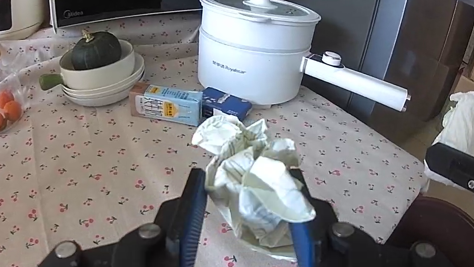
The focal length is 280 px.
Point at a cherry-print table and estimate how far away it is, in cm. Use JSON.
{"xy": [51, 185], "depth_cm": 30.0}
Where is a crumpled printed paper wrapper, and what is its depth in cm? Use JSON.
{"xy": [257, 180], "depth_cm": 9.8}
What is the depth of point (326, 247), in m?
0.07
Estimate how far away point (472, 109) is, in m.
0.13
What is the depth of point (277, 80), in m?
0.50
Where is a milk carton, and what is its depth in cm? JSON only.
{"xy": [165, 104], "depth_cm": 42.9}
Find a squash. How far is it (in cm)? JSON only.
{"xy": [96, 52], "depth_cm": 43.9}
